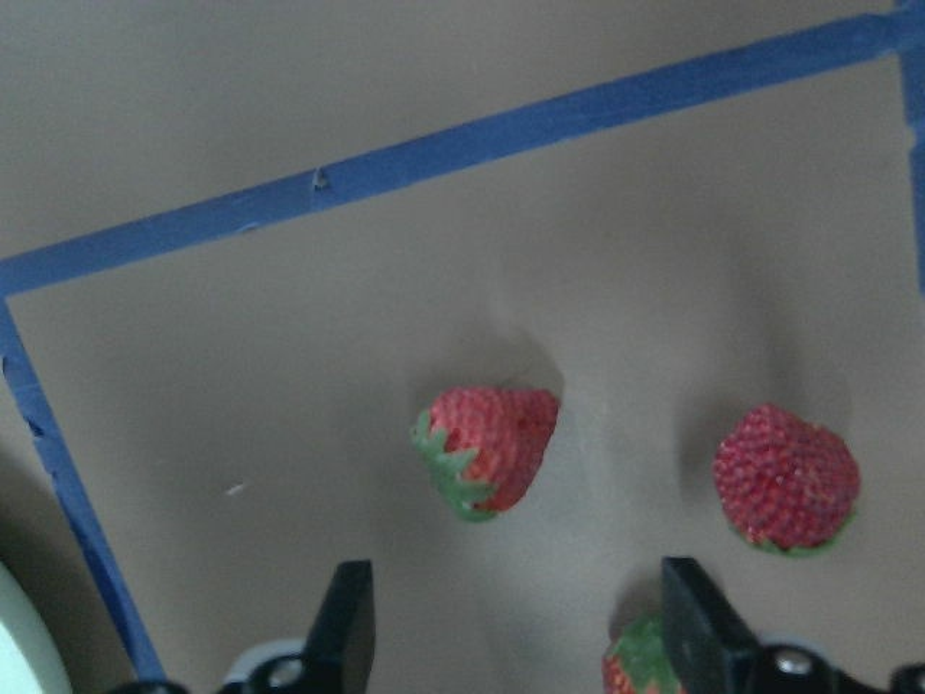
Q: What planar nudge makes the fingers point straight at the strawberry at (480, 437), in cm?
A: 0.9 cm left, 3.9 cm up
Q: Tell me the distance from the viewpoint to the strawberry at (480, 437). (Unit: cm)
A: 15.1 cm
